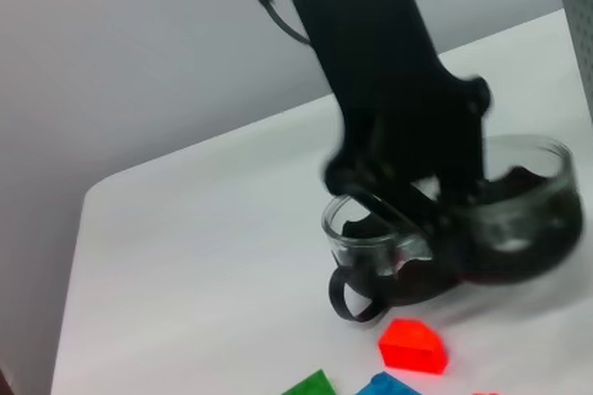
Input: Edge to edge, how wide is the orange-red block near <408, 345>? Report lengths in millimetres.
Output: 23mm
